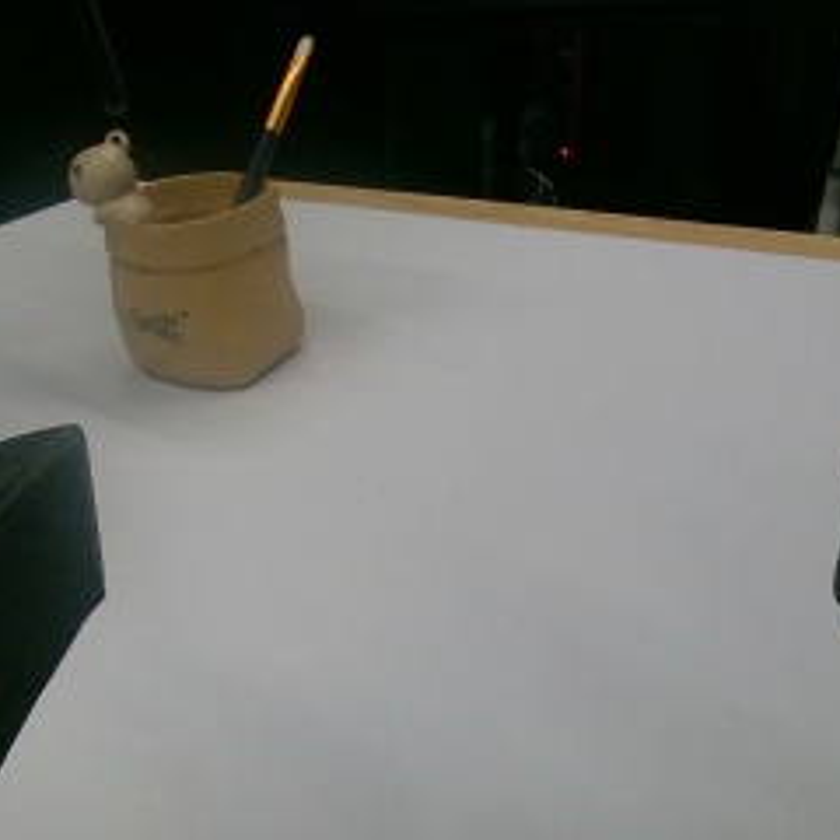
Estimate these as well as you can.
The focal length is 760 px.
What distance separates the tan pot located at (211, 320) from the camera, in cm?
The tan pot located at (211, 320) lies at roughly 31.6 centimetres from the camera.
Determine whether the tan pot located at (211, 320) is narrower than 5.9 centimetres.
No
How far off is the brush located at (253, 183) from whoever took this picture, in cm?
Measured from the camera, the brush located at (253, 183) is 32.9 centimetres away.
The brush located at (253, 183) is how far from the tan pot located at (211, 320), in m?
The tan pot located at (211, 320) and the brush located at (253, 183) are 0.064 metres apart.
